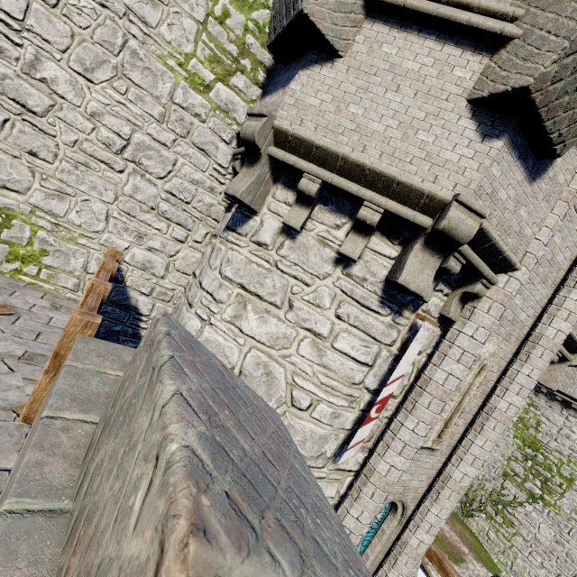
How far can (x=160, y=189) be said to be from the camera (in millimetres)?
5711

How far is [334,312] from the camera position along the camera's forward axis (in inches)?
185

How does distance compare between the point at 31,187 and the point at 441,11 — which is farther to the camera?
the point at 31,187

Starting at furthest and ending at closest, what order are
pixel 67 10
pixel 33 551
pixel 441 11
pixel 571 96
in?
1. pixel 67 10
2. pixel 441 11
3. pixel 571 96
4. pixel 33 551

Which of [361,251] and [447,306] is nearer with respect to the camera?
[361,251]

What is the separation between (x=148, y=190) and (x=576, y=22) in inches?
253

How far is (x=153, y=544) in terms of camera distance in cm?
68

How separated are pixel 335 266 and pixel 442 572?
879 centimetres

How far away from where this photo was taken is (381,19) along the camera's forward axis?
4277mm

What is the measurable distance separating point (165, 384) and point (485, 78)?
5160 millimetres

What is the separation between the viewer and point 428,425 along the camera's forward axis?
5141mm

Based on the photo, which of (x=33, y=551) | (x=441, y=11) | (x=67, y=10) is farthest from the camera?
(x=67, y=10)

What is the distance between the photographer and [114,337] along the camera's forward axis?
20.4 ft

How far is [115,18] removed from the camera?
4.68 meters

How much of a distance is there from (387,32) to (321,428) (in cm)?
621

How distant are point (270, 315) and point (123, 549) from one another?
13.7 feet

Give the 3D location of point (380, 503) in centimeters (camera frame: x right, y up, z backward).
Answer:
(169, -394, -529)

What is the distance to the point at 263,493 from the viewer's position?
1033 mm

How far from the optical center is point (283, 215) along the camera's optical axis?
500cm

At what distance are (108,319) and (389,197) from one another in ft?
19.4

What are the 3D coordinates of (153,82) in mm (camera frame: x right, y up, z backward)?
(-2403, 3674, -5145)

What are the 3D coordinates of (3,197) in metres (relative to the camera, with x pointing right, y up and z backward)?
(-4.73, 1.50, -4.78)
